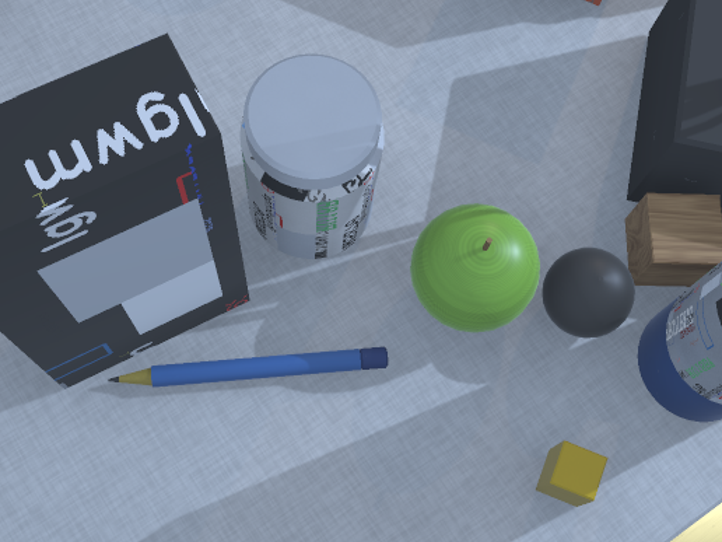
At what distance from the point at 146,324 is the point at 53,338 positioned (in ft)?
0.16

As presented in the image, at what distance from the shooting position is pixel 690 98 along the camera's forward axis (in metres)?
0.45

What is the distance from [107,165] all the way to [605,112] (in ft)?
1.00

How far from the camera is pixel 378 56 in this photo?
52.8cm

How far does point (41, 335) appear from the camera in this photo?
38.8 cm

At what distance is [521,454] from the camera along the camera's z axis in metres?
0.47

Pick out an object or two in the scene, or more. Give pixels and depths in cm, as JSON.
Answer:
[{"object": "jar", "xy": [311, 154], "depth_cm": 40.1}, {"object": "block", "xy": [571, 474], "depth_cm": 43.4}, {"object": "ball", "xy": [588, 293], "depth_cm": 44.9}]

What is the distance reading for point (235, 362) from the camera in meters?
0.46

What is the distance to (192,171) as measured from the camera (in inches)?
12.79

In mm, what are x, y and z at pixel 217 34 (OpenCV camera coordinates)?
(-75, -123, 526)

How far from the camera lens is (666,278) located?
1.585 ft

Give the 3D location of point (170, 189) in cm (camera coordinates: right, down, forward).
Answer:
(-6.3, -2.6, 32.9)

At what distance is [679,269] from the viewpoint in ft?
1.54
